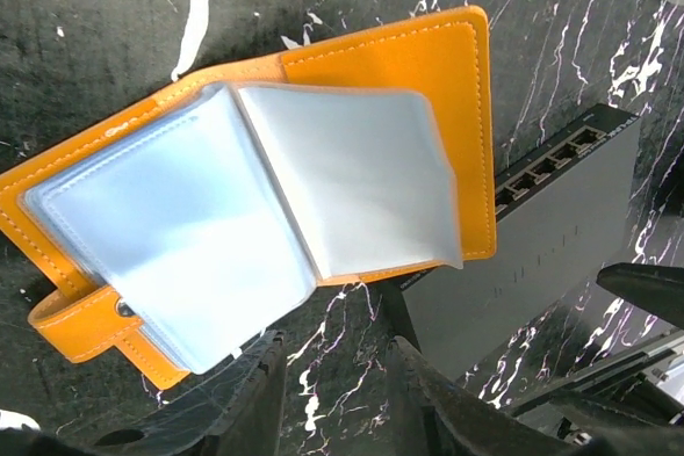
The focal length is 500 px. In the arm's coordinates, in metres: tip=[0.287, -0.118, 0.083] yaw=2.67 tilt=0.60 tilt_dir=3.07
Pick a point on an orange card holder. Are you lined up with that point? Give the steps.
Orange card holder: at (420, 55)
Spot straight below the gripper: (255, 254)
Offset right in the picture ≈ 0.044 m
Offset up in the picture ≈ 0.071 m
Picture right, in the arm's axes = (cos(yaw), sin(yaw)) = (cos(2.67), sin(2.67)) = (-0.891, 0.454)
Picture up, in the arm's axes = (-sin(yaw), cos(yaw)) = (-0.454, -0.891)
Move = offset right × picture right + offset up × picture up = 0.044 × (-0.891, 0.454) + 0.071 × (-0.454, -0.891) = (-0.071, -0.043) m
Target = tip + move = (0.287, -0.118) + (-0.071, -0.043) = (0.216, -0.161) m
Length of the move = √((-0.071)² + (-0.043)²) = 0.083 m
Lined up (within 0.02 m)? 0.083 ≥ 0.02, so no
